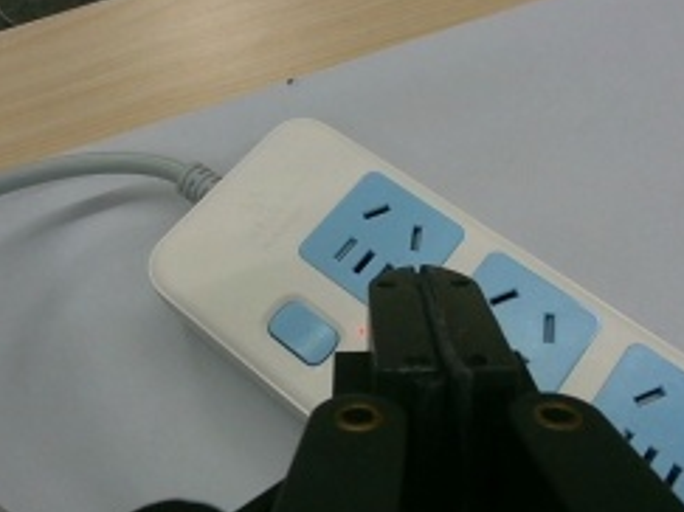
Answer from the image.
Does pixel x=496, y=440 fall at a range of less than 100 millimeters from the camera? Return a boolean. True
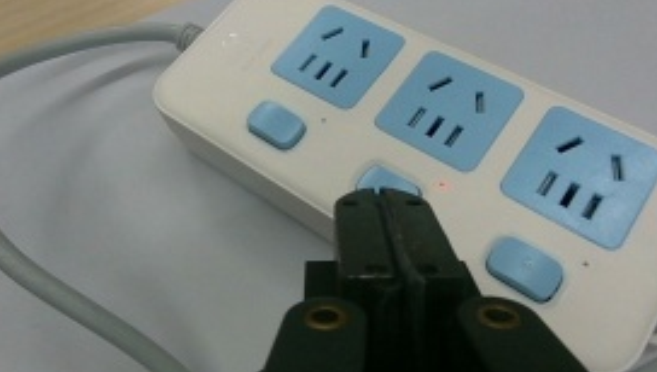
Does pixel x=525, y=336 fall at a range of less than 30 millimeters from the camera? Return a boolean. False
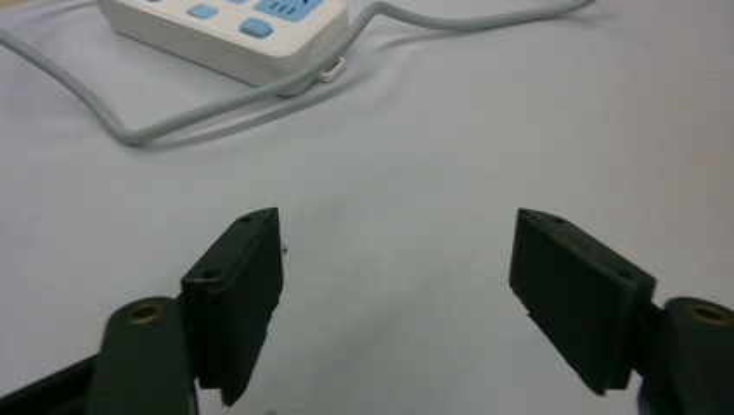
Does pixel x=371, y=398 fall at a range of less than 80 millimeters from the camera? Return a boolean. False
